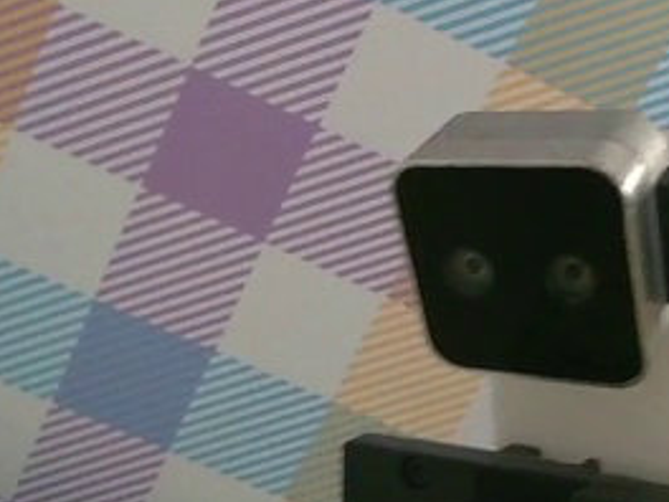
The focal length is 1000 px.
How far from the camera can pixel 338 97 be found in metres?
0.631

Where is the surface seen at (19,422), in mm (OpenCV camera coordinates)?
(-220, 120, 733)

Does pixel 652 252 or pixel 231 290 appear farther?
pixel 231 290

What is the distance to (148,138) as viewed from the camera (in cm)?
65.1

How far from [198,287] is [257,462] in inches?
5.44

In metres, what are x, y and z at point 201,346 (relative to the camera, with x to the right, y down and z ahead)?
(-0.089, 0.065, 0.700)

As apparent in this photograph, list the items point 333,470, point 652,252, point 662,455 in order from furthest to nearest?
1. point 333,470
2. point 662,455
3. point 652,252

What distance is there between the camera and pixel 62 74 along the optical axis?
64.3 centimetres

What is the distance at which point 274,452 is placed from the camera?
0.724 meters

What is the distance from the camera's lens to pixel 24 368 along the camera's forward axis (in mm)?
718

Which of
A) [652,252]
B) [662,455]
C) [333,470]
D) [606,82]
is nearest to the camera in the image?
[652,252]

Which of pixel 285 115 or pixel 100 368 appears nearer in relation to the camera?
pixel 285 115

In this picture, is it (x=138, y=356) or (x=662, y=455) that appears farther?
(x=138, y=356)

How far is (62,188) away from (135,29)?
11.8 centimetres

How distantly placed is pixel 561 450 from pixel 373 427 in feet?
1.728

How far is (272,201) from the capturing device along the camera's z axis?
0.659 meters

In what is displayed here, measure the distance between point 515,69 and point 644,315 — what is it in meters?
0.477

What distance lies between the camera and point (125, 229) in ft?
2.215

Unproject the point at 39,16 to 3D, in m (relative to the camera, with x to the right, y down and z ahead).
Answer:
(-0.180, -0.145, 0.631)

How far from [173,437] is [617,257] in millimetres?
609

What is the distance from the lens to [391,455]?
7.52 inches

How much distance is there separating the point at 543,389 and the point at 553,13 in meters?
0.455

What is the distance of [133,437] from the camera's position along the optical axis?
0.729 meters
